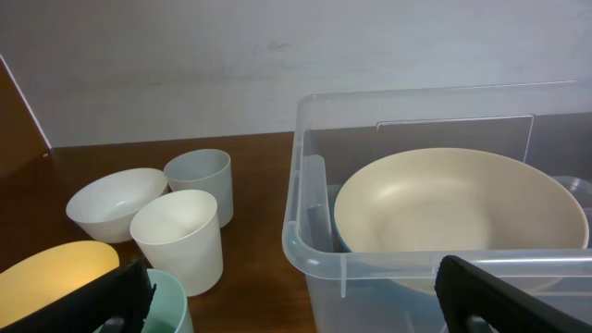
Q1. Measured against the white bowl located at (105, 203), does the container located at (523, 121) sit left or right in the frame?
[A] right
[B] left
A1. A

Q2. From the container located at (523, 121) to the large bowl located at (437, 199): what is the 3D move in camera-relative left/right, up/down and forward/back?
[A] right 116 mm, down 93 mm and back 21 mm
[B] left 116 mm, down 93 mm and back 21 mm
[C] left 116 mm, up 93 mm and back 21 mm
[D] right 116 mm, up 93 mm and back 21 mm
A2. B

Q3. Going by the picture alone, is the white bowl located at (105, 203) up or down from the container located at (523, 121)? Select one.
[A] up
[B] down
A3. B

